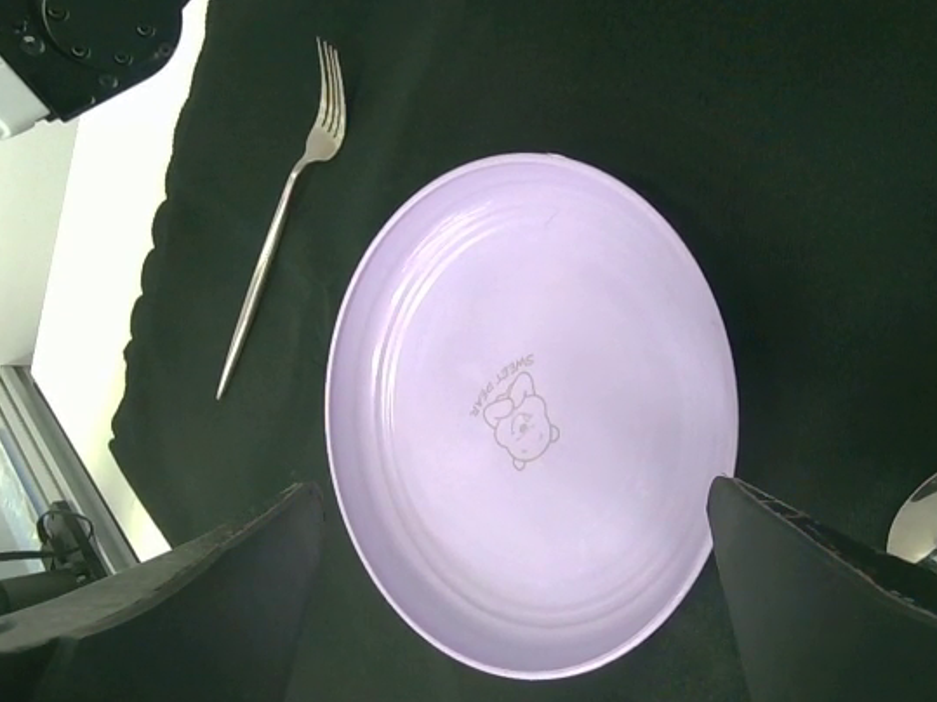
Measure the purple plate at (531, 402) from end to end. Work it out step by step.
Physical span ≈ 19.2 cm
Opposite edges: (531, 155), (531, 678)
Apparent span = 678 - 155 = 523 px
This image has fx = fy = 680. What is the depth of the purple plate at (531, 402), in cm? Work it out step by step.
Depth = focal length * physical span / apparent span = 680 * 19.2 / 523 = 25.0 cm
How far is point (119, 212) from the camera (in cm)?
52.7
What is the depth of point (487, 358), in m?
0.289
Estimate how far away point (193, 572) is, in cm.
9.5
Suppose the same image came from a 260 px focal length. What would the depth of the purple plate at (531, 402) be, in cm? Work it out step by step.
Depth = focal length * physical span / apparent span = 260 * 19.2 / 523 = 9.5 cm
